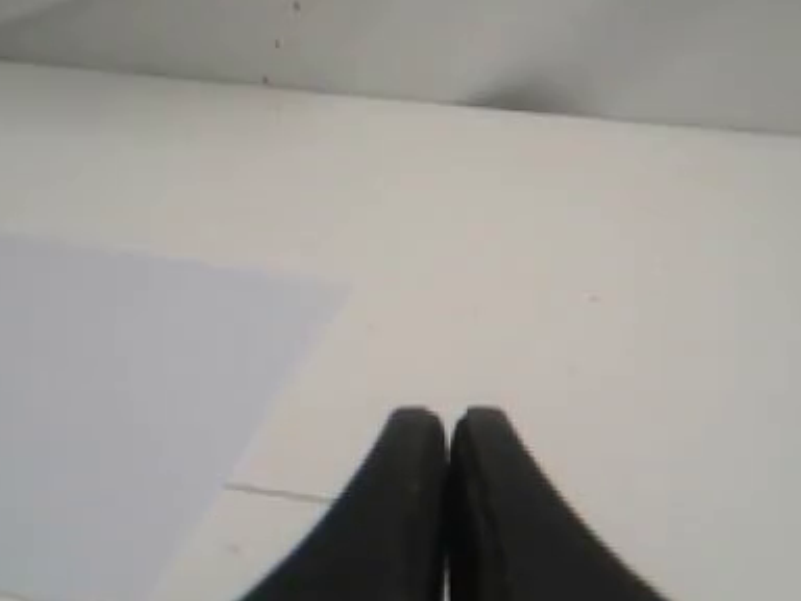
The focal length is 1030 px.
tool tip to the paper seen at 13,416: 35.1cm.
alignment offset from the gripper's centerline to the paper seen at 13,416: 17.0cm left, then 13.9cm down.
